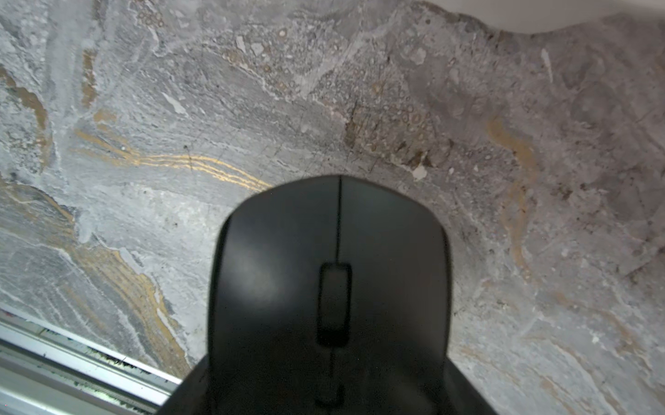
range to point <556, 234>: 0.146 m
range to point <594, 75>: 0.129 m
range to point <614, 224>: 0.144 m
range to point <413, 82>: 0.130 m
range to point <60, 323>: 0.158 m
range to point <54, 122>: 0.135 m
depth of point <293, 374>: 0.072 m
